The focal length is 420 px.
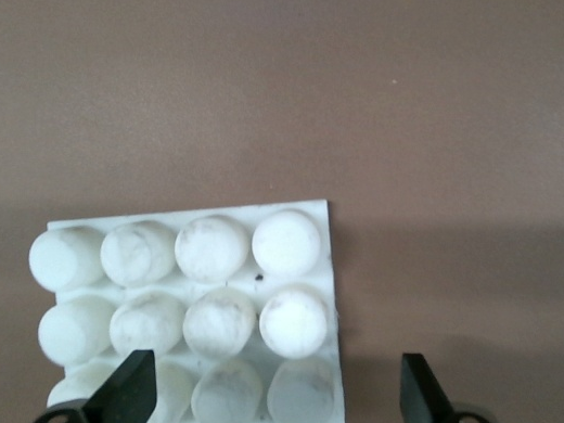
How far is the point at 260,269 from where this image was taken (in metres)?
0.186

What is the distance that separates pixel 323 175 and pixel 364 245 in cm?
3.5

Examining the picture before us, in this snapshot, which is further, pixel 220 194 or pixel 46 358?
pixel 46 358

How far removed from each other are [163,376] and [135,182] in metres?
0.087

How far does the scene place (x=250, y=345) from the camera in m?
0.189

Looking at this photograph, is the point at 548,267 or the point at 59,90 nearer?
the point at 548,267

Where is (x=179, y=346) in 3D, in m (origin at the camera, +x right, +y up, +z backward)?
(-0.046, -0.061, -0.193)

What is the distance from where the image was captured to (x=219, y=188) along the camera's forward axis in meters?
0.190

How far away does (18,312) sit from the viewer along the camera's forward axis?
0.211 meters

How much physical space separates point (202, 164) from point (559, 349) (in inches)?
6.82

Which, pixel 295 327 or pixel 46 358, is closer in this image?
pixel 295 327

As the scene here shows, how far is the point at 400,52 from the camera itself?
0.173 meters

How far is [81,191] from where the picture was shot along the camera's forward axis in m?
0.201

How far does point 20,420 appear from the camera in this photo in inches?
8.41

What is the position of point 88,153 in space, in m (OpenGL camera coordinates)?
(-0.089, 0.027, -0.199)

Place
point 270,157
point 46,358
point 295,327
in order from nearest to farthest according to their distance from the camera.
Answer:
point 295,327 < point 270,157 < point 46,358

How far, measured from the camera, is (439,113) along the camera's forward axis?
6.76 inches

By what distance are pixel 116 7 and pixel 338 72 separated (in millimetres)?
105

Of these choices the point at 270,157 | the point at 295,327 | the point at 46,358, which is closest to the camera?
the point at 295,327

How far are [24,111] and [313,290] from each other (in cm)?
15.8

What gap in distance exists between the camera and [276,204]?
0.183 meters

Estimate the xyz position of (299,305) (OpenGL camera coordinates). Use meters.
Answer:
(0.007, -0.037, -0.166)

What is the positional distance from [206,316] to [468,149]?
12.8cm
